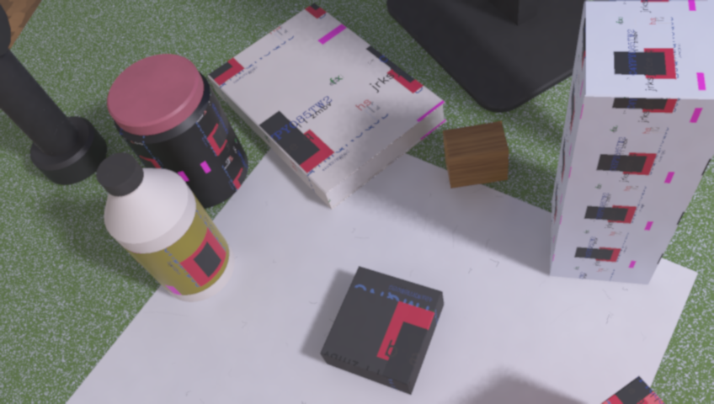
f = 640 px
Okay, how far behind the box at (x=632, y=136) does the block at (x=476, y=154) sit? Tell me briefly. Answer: Something like 0.185 m.
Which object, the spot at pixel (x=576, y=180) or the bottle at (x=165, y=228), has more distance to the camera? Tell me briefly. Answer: The more distant is the bottle at (x=165, y=228).
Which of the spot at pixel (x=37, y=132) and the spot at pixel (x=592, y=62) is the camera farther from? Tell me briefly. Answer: The spot at pixel (x=37, y=132) lies farther out.
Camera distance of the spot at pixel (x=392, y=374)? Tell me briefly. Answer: It's about 0.478 m away.
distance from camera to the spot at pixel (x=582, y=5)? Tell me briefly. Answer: Looks like 0.671 m.
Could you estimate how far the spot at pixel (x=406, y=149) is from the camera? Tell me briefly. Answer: That's 0.621 m.
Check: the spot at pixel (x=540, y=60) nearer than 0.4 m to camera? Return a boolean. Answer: false
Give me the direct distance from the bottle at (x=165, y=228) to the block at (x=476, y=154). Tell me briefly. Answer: Just about 0.262 m.
